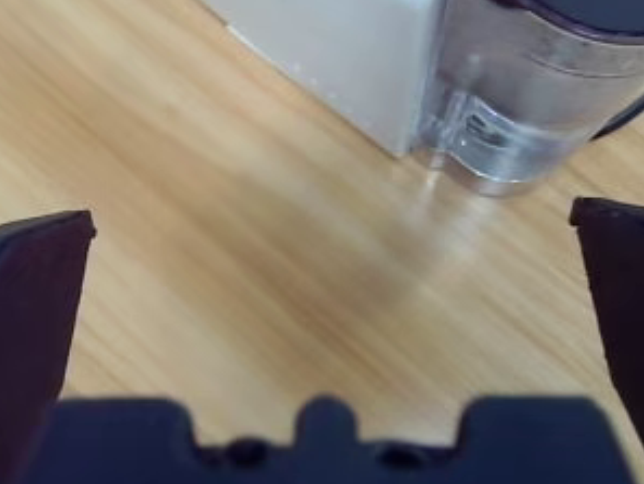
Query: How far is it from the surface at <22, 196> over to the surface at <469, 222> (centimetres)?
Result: Somewhere around 24.0 cm.
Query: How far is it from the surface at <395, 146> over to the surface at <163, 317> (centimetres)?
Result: Somewhere around 14.7 cm.
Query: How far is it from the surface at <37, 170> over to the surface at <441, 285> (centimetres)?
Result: Somewhere around 22.6 cm.
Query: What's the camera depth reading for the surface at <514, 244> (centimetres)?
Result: Looks like 32.9 cm.
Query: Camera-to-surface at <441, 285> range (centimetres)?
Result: The camera is 32.7 cm from the surface at <441, 285>.
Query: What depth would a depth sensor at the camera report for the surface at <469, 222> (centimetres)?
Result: The depth is 33.3 cm.
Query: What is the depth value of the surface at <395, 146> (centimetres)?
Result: 32.4 cm or so.
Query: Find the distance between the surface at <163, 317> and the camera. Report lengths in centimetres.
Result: 33.2 cm from the camera.
